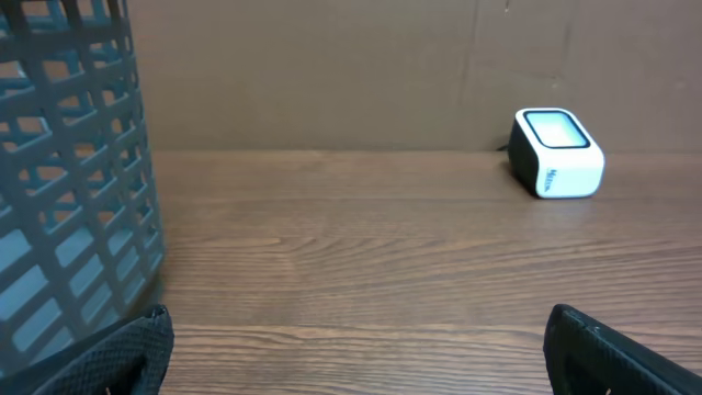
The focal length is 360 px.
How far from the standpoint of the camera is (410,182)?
1.706ft

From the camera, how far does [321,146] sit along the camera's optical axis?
62.9 centimetres

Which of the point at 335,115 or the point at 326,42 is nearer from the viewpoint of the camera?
the point at 326,42

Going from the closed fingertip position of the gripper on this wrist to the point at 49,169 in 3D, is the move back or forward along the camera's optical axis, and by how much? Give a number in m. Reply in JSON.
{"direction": "forward", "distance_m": 0.089}

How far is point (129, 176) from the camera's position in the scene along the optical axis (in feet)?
0.821

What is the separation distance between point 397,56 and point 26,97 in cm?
47.9

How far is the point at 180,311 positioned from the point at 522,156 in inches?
18.30

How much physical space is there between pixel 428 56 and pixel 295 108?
229mm

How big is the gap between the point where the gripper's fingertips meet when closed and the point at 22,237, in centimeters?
17.8

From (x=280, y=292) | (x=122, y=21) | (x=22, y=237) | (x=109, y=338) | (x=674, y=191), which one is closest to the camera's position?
(x=109, y=338)

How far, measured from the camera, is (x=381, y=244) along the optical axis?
394mm

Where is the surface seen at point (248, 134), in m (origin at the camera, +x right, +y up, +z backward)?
(-0.181, 0.111, -0.621)

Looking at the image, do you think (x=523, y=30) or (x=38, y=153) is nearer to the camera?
(x=38, y=153)

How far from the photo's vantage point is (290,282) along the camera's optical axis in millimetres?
343

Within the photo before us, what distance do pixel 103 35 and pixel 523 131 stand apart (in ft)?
1.568

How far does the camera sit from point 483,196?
1.582 feet

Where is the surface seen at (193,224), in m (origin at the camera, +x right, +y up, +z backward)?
(-0.191, -0.032, -0.428)

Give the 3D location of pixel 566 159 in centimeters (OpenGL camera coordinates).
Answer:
(27.6, 4.9, -45.5)

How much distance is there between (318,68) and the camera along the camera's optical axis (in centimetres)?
56.6

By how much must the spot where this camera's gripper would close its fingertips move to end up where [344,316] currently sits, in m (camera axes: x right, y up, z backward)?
(-0.005, -0.069, -0.212)

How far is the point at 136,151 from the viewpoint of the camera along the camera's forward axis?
262 mm

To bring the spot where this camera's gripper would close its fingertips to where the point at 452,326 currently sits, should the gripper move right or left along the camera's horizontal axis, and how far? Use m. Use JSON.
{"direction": "right", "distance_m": 0.085}

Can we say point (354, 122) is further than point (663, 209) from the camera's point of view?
Yes

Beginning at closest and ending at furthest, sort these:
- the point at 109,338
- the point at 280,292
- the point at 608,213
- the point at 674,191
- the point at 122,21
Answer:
the point at 109,338, the point at 122,21, the point at 280,292, the point at 608,213, the point at 674,191

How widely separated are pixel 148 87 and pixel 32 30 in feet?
1.526

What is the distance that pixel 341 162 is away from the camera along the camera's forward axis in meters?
0.577

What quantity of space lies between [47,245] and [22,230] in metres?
0.015
